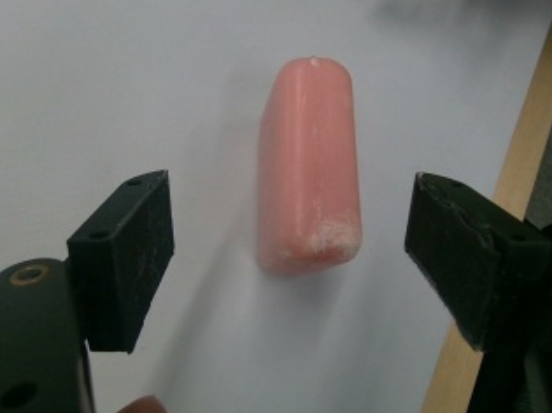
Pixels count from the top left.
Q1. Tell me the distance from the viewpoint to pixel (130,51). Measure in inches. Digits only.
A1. 7.3

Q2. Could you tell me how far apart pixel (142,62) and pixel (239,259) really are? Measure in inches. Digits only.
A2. 4.2

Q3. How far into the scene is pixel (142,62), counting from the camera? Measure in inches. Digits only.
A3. 7.3

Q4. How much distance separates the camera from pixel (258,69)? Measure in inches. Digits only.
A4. 7.7

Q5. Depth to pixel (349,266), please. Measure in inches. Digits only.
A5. 7.0

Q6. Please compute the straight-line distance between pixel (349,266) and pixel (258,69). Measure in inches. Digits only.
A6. 4.3

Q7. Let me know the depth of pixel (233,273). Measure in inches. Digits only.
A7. 6.5

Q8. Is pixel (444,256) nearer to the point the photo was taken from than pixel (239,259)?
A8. Yes

